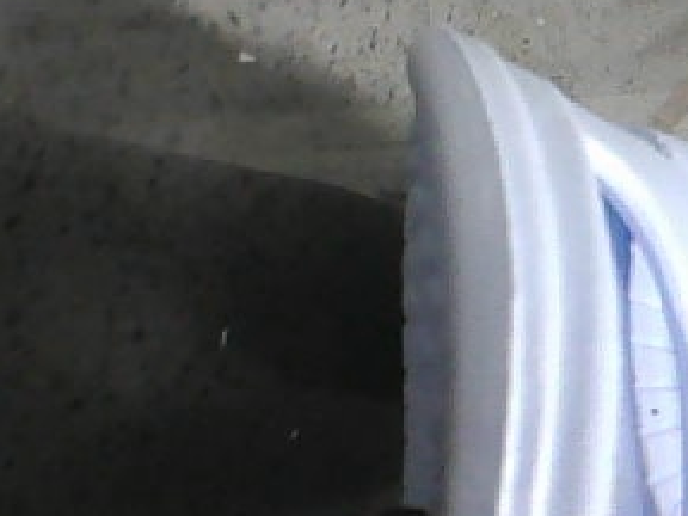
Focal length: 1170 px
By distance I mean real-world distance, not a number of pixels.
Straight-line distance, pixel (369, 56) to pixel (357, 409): 80 mm.
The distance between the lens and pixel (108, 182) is 193 mm.
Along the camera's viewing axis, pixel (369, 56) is 270 mm out.
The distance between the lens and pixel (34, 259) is 179 mm.
